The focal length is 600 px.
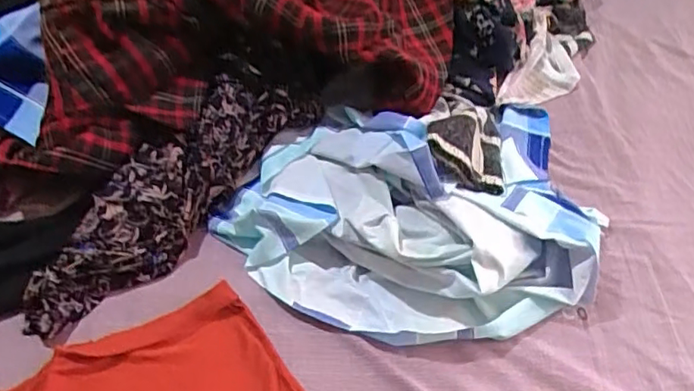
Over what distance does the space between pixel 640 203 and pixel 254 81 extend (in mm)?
498

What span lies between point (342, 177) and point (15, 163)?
0.348 m

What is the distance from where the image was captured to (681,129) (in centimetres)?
82.8

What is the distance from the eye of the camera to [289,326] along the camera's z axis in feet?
1.950

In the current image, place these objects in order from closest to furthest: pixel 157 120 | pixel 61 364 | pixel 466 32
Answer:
pixel 61 364 → pixel 157 120 → pixel 466 32

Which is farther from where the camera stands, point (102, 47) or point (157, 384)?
point (102, 47)

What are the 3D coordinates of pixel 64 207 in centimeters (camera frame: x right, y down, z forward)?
(-30.5, 1.3, 64.5)

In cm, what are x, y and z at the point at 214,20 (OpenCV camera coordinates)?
(-16.2, -21.3, 72.7)

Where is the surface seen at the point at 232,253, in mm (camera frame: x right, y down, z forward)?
(-125, 63, 653)

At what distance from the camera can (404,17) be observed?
2.725 ft

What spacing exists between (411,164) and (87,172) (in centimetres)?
34.4

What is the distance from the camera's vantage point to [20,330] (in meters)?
0.578

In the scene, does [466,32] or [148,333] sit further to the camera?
[466,32]

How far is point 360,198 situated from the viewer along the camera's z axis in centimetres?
61.6

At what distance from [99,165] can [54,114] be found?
75 mm

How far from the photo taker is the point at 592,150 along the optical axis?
2.624ft

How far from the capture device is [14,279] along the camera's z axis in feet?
1.952

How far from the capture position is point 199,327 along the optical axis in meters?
0.583

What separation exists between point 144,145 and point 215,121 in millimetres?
85

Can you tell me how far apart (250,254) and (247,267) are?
0.049 ft

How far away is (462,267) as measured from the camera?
0.587m

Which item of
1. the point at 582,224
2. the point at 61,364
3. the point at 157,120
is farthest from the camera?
the point at 157,120

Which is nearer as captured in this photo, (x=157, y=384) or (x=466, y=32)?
(x=157, y=384)
